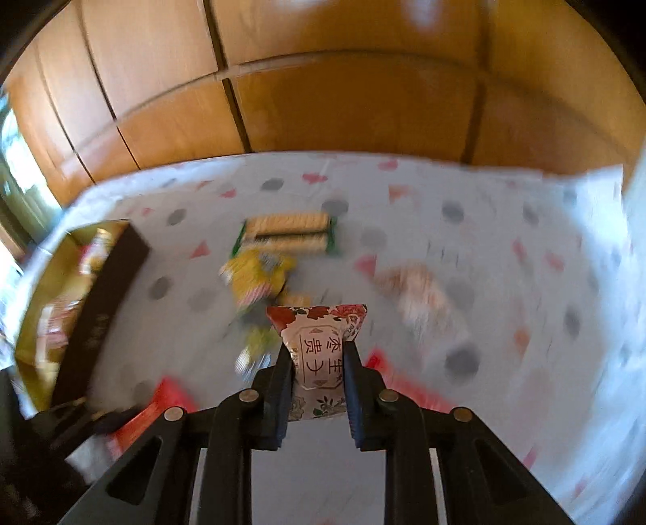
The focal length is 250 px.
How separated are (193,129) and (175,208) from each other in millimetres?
216

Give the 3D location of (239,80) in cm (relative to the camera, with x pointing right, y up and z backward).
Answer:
(-13.0, 33.3, -29.8)

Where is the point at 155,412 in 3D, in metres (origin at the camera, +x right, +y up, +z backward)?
(-0.137, -0.110, -0.154)

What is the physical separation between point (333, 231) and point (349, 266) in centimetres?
4.6

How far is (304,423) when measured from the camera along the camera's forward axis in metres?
0.16

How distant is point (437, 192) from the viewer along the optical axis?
27.7 centimetres

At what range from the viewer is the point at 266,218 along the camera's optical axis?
0.26m

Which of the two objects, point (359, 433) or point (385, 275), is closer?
point (359, 433)

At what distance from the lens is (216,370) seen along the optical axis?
0.609ft

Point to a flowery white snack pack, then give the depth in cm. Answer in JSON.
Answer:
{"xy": [319, 355], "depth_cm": 9.9}

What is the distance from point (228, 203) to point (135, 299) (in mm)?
173

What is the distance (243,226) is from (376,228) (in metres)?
0.14

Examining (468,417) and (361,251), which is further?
(361,251)

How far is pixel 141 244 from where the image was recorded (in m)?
0.26

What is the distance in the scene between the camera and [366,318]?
0.20 m

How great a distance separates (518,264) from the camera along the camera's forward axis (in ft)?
0.68

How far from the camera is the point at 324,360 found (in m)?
0.10

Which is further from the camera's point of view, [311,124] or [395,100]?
[311,124]
